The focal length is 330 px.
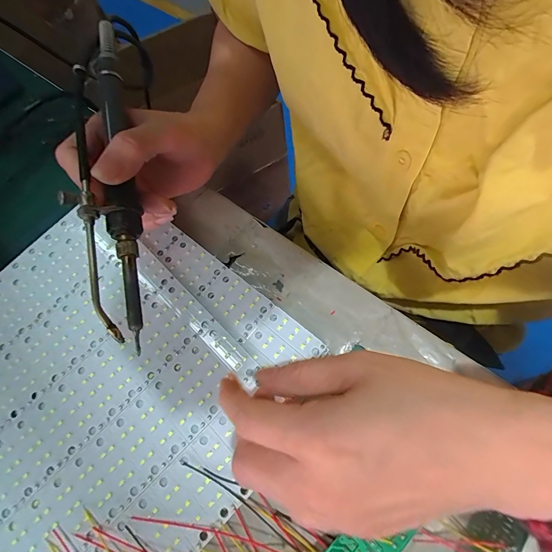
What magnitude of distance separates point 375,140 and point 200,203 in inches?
5.74

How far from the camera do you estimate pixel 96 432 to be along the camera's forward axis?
0.681 ft

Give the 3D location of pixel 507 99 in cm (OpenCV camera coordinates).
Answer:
(10.5, -8.0, 14.9)

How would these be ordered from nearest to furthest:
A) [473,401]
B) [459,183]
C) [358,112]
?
[473,401] < [459,183] < [358,112]

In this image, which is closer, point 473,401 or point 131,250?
point 473,401

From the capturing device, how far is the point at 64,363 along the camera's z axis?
222 millimetres

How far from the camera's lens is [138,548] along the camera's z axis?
185mm

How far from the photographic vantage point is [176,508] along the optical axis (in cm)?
19.1

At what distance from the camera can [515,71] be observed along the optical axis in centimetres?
14.2

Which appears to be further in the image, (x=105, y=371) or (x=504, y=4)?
(x=105, y=371)

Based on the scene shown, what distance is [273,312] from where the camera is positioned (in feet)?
0.76

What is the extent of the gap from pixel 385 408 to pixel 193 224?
0.656 ft

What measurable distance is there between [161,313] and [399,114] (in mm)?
199

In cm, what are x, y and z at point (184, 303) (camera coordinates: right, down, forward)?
(-6.5, 2.0, 23.6)

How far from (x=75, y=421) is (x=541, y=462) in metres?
0.24

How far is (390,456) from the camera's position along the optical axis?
122 mm

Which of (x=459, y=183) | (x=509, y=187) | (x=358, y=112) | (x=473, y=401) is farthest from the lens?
(x=358, y=112)

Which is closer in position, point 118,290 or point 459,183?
point 459,183

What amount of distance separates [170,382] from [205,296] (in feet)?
0.20

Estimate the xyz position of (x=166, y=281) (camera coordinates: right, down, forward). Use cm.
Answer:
(-8.1, 0.4, 24.3)

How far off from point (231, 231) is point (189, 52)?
37.78 inches

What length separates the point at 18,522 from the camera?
0.19 metres

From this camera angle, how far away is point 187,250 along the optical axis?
10.04 inches
